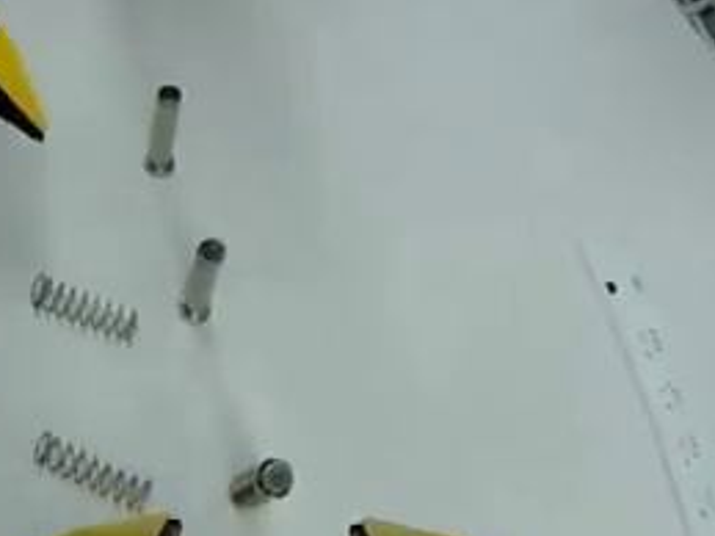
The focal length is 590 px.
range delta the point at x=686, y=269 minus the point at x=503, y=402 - 14cm
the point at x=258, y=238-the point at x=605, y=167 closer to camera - the point at x=258, y=238
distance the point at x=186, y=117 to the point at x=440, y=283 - 18cm
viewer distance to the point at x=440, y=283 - 34cm
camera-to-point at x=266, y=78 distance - 37cm
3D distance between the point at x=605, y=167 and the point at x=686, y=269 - 11cm
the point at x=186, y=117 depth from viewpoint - 33cm
